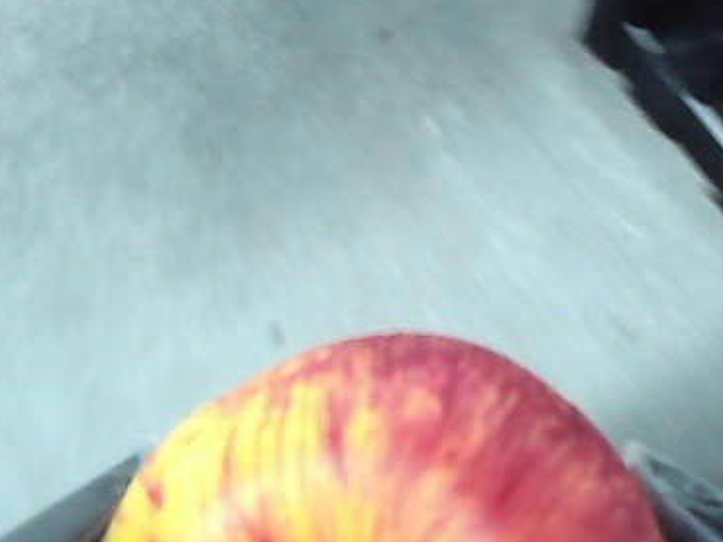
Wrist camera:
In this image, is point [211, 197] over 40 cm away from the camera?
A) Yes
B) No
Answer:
B
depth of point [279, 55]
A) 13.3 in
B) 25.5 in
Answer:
A
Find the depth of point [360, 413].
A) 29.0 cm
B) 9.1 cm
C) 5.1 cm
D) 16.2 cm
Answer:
B
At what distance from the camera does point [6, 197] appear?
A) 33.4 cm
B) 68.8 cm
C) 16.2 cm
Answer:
A
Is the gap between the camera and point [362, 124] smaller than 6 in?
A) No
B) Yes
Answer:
A
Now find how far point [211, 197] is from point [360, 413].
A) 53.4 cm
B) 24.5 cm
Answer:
B
